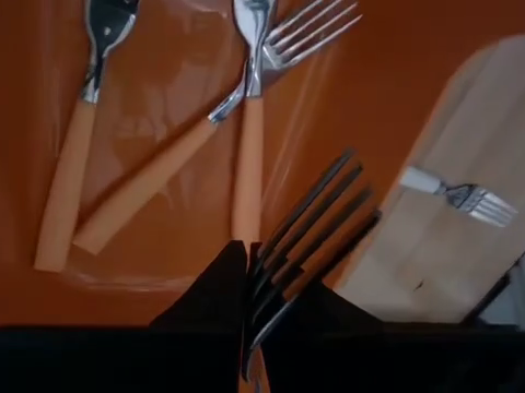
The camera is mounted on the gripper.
left or right from the fingertips to the handle at <57, 229>: Left
end effector advance needed to reach the handle at <57, 229>: 3.4 in
the fork at <470, 198> left-right relation to gripper: Right
forward gap from the jaw tips along the gripper's pointing direction to the fork at <470, 198>: 7.2 in
